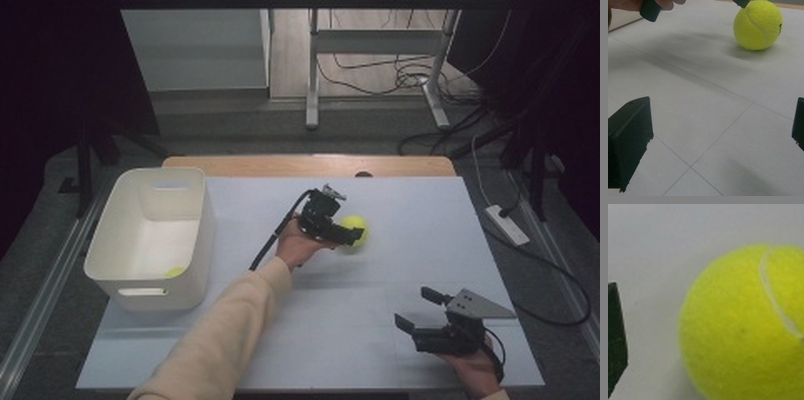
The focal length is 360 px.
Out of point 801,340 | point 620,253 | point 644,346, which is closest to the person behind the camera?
point 801,340

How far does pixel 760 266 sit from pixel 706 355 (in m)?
0.03

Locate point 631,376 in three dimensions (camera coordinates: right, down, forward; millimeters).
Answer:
(-32, 32, 155)

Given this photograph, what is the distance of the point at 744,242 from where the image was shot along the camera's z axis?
0.20 metres

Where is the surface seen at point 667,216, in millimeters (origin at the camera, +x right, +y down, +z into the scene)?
(-20, -47, 206)

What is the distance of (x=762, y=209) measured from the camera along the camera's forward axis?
0.708ft

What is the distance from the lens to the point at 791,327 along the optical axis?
0.333 feet

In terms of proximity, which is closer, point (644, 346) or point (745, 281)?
point (745, 281)

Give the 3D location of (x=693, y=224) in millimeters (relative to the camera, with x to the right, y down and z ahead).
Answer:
(-6, -43, 205)

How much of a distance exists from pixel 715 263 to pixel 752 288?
0.02 meters

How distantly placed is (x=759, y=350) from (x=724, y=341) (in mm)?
11

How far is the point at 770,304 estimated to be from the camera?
0.339 feet

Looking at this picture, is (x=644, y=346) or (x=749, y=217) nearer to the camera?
(x=644, y=346)

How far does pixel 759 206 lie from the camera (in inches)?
8.55

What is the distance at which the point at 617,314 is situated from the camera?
0.318 ft

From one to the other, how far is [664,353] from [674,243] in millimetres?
64

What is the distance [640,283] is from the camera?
0.595 feet

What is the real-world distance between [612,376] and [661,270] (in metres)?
0.10

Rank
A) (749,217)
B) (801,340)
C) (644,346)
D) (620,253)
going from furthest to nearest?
1. (749,217)
2. (620,253)
3. (644,346)
4. (801,340)

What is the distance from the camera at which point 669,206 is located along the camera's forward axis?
0.691ft

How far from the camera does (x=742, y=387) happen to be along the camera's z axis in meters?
0.11

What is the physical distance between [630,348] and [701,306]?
62 millimetres

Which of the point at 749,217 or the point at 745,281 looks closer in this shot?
the point at 745,281
